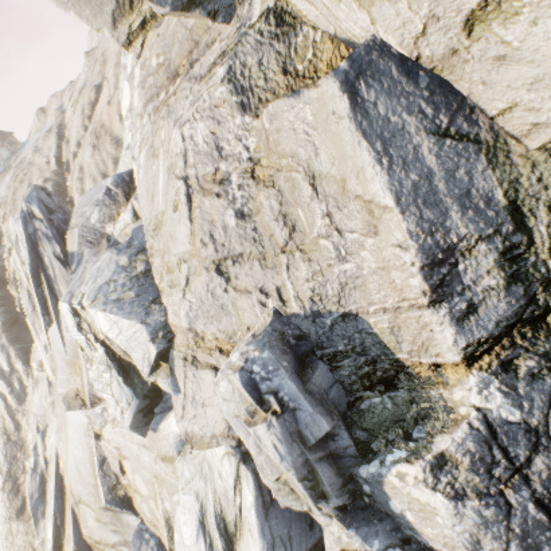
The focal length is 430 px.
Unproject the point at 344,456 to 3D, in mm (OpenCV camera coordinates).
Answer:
(1447, 3807, 8786)

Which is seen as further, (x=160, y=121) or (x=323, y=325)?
(x=160, y=121)

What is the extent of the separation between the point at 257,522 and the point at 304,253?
6.32m

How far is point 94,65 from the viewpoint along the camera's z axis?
4112cm

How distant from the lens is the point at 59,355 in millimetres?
18604

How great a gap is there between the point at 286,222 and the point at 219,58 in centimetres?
408

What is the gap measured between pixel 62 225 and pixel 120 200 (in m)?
4.03

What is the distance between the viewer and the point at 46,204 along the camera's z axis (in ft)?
59.7

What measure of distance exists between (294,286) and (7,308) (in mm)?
28662

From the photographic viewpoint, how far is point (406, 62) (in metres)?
7.07

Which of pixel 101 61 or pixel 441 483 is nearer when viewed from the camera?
pixel 441 483

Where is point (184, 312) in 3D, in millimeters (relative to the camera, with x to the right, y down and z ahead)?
(-2418, 1012, 11341)

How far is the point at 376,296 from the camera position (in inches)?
313

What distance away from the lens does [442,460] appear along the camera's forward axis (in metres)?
7.23

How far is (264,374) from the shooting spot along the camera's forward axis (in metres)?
8.56

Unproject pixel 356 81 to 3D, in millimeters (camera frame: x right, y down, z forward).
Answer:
(1318, -3135, 7293)

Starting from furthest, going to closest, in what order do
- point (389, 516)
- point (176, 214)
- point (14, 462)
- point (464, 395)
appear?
point (14, 462) → point (176, 214) → point (389, 516) → point (464, 395)

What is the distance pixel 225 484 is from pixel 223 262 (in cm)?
587

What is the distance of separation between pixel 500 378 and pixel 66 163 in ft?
117

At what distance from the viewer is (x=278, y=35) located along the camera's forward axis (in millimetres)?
8838

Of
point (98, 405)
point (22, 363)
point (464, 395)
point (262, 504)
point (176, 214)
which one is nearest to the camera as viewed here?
point (464, 395)

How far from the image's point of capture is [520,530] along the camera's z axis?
22.7 ft

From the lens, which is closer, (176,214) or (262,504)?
(262,504)
